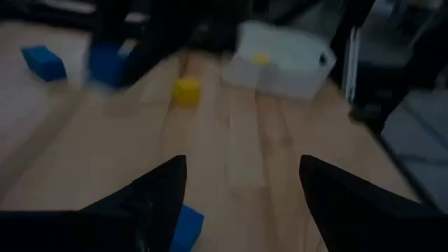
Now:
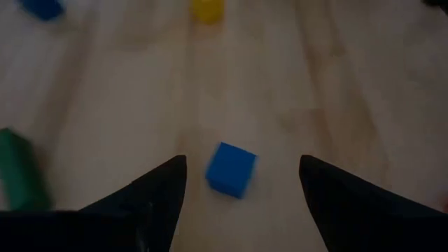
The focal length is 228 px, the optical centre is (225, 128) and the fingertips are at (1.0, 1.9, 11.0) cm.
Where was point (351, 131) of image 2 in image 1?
[291, 209]
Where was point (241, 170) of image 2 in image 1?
[191, 227]
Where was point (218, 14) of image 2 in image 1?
[195, 101]
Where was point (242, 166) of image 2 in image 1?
[192, 224]
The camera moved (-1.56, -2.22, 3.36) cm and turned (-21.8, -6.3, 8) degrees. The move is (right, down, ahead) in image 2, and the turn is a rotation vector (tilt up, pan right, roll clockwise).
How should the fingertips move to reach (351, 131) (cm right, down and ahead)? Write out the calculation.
Match in image 1: (291, 209)
Lens distortion: small
With the camera's turn undone = (291, 209) rotated by (21.8, 6.3, -8) degrees = (320, 109)
Parallax in x = 320 - 351 = -31 px
Pixels from centre = 320 - 225 = 95 px
Depth = (focal length * move right - pixels from centre * move ahead) / parallax = (228 * (-1.56) - 95 * 3.36) / (-31) = (-355.68 - 319.2) / (-31) = -674.88 / (-31) = 21.8 cm
Right of the camera = (x - centre x) * depth / focal length = (351 - 225) * 21.8 / 228 = 12.0 cm
Down from the camera = (y - centre y) * depth / focal length = (131 - 128) * 21.8 / 228 = 0.3 cm
Offset = (right, down, depth) - fingertips = (12.0, 0.3, 21.8) - (1.0, 1.9, 11.0) = (11.0, -1.6, 10.8) cm
Would closing now pinch that exact spot? no
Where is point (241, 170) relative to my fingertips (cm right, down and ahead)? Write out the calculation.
Match in image 1: (191, 227)
Lens distortion: small
With the camera's turn undone = (191, 227) rotated by (21.8, 6.3, -8) degrees = (225, 136)
Parallax in y = 136 - 170 = -34 px
Pixels from centre = 136 - 128 = 8 px
Depth = (focal length * move down - pixels from centre * move ahead) / parallax = (228 * (-2.22) - 8 * 3.36) / (-34) = (-506.16 - 26.88) / (-34) = -533.04 / (-34) = 15.7 cm
Right of the camera = (x - centre x) * depth / focal length = (241 - 225) * 15.7 / 228 = 1.1 cm
Down from the camera = (y - centre y) * depth / focal length = (170 - 128) * 15.7 / 228 = 2.9 cm
Offset = (right, down, depth) - fingertips = (1.1, 2.9, 15.7) - (1.0, 1.9, 11.0) = (0.1, 1.0, 4.7) cm
Would closing now pinch that exact spot? no
